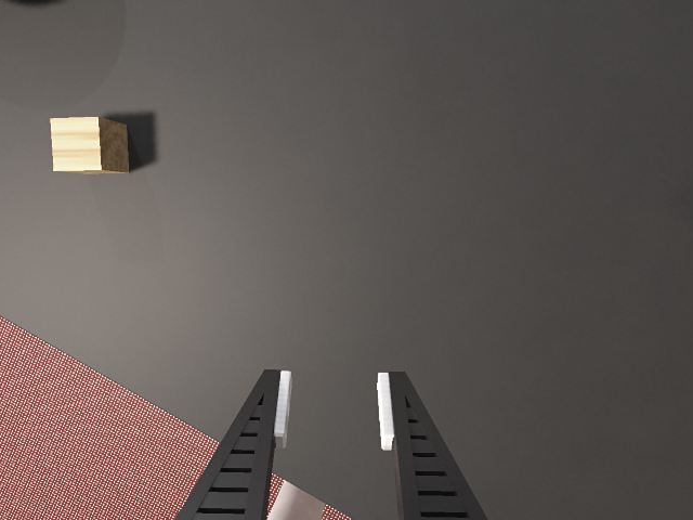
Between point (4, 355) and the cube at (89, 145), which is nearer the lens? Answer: The cube at (89, 145).
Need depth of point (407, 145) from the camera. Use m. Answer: Approximately 0.370 m.
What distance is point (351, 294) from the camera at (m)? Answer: Looks like 0.387 m.
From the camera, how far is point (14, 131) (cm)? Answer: Roughly 40.5 cm from the viewpoint.
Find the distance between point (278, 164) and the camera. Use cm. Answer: Close to 38.3 cm.
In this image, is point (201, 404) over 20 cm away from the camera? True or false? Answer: true
